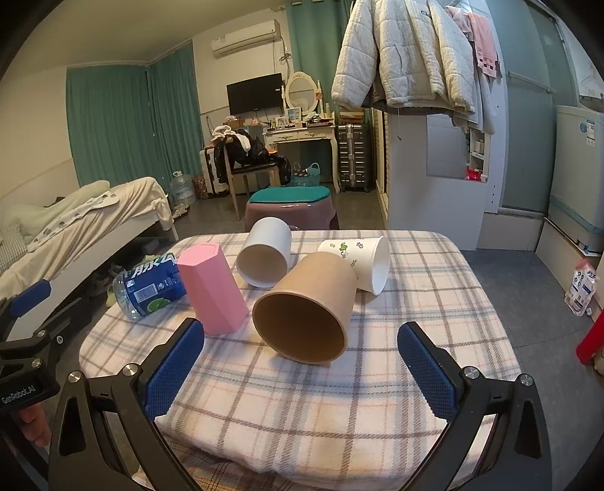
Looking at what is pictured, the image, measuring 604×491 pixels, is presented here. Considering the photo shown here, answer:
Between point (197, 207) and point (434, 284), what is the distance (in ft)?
8.99

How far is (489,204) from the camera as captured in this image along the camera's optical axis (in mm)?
1031

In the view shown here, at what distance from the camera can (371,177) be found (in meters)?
2.26

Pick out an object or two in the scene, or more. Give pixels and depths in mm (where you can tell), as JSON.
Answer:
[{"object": "brown paper cup", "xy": [305, 306]}, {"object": "white cup", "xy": [266, 257], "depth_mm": 299}, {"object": "plaid tablecloth", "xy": [302, 407], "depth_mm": 168}, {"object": "leaf-printed paper cup", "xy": [362, 262], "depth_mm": 254}]

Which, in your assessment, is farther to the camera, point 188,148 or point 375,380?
point 188,148

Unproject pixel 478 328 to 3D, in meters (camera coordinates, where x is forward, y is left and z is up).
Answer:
(0.200, -0.203, -0.086)

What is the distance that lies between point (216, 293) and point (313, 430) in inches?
6.46

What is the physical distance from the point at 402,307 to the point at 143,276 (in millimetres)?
342

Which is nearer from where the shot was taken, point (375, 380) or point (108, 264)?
point (375, 380)

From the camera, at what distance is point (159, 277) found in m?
0.28

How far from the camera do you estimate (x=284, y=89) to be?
2181 mm

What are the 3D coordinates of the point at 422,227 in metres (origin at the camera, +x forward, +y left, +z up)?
(1.198, -0.687, 0.148)

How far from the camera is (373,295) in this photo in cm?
28.2

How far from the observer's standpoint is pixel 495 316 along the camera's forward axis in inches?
8.07

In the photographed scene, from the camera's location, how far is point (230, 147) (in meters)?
1.66

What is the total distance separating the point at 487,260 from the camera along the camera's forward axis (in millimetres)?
1090

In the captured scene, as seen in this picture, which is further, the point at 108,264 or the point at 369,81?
the point at 108,264

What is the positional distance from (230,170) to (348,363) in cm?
185.4
